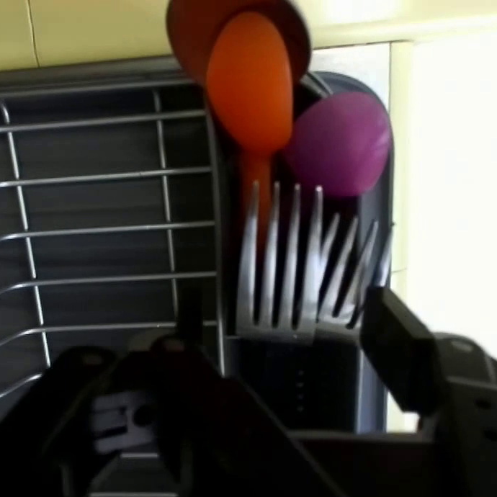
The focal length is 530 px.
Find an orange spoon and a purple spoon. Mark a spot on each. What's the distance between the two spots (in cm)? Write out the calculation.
Orange spoon: at (252, 86), depth ≈ 16.2 cm
Purple spoon: at (343, 144), depth ≈ 16.7 cm
Gap in the image plane ≈ 3.4 cm
Depth gap = 16.7 - 16.2 = 0.5 cm
Total distance = √(gap in the image plane² + depth gap²) = √(3.4² + 0.5²) = 3.4 cm
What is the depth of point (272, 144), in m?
0.179
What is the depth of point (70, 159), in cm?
30.6
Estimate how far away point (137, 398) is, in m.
0.116
